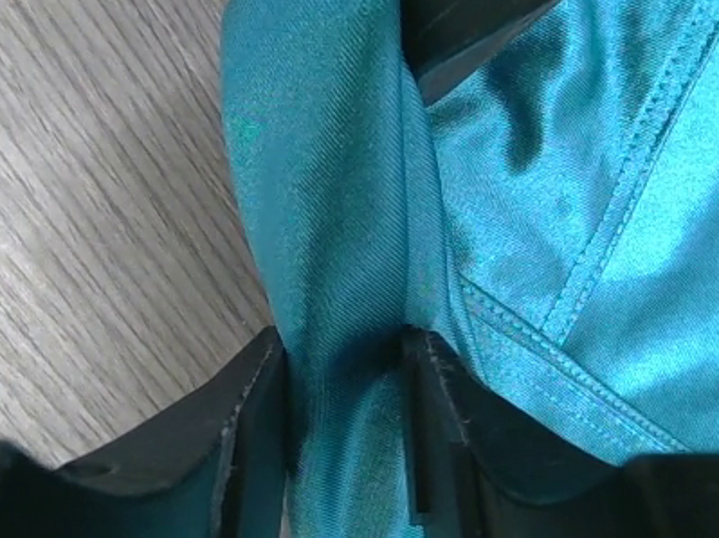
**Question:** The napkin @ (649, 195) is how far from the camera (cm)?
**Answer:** 16.8

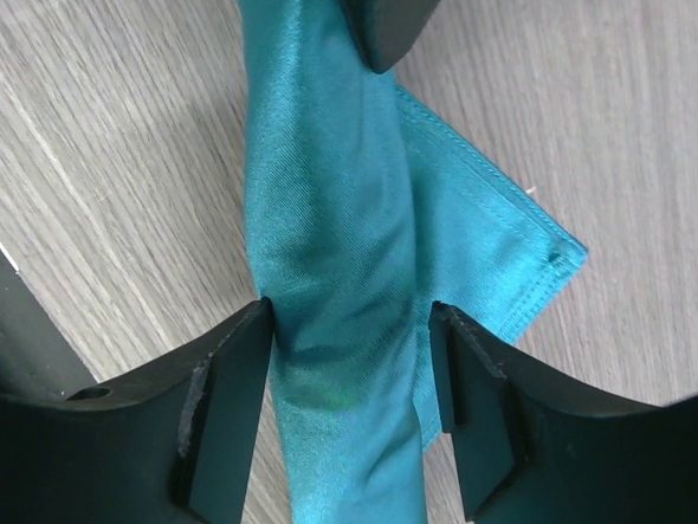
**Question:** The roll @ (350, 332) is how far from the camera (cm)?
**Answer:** 14.4

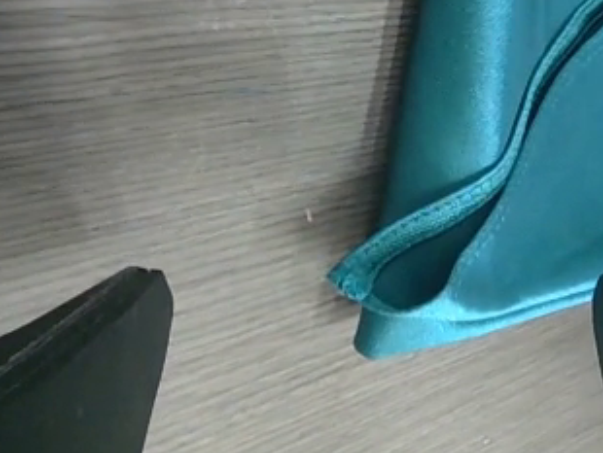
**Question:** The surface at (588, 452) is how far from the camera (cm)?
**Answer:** 34.5

